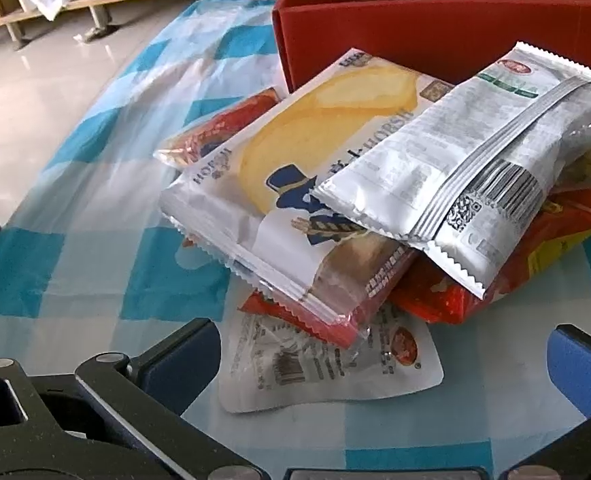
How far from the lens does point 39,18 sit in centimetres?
136.4

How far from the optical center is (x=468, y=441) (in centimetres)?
16.6

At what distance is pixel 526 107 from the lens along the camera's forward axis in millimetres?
180

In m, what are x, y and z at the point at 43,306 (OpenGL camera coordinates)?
(-0.138, -0.036, -0.250)

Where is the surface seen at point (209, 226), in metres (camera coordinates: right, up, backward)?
(-0.033, 0.005, -0.193)

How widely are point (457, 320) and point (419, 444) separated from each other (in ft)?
0.161

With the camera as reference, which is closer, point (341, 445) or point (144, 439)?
point (144, 439)

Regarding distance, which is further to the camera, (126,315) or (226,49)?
(226,49)

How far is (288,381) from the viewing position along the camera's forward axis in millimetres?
194

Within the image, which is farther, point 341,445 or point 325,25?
point 325,25

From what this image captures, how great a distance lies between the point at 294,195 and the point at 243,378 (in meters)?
0.076

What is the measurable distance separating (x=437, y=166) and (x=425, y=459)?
104 millimetres

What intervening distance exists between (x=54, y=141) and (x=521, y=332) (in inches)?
37.01

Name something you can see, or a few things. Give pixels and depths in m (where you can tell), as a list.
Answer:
- checked counter [69,276]: 0.259 m
- red box [511,31]: 0.238 m
- yellow-print pack [294,174]: 0.192 m
- silver packet [477,153]: 0.165 m
- red bag [525,255]

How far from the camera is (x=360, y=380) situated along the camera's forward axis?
185mm

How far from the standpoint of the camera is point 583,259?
200 mm

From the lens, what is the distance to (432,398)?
7.13 inches

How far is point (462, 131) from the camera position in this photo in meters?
0.175
